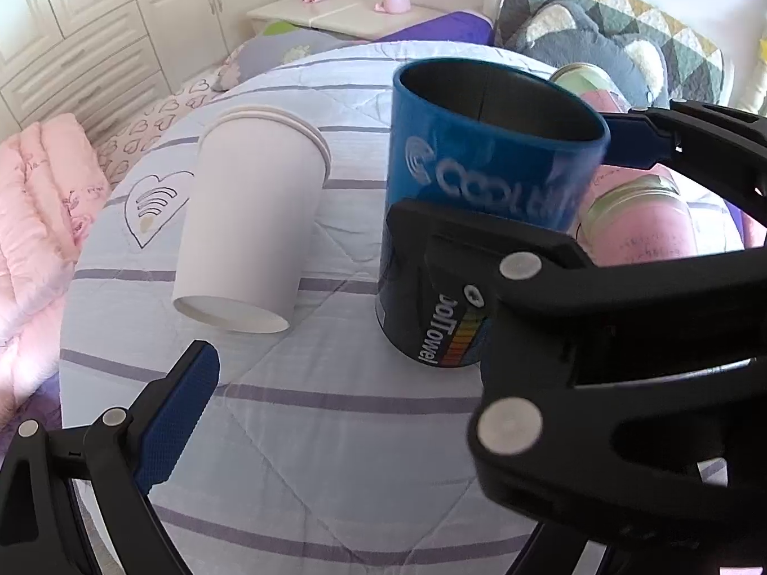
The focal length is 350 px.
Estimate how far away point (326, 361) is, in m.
0.148
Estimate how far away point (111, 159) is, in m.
1.019
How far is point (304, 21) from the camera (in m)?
1.121
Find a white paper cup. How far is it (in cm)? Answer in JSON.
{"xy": [262, 167], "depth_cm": 14.2}
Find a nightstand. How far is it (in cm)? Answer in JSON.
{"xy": [341, 14], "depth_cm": 111.5}
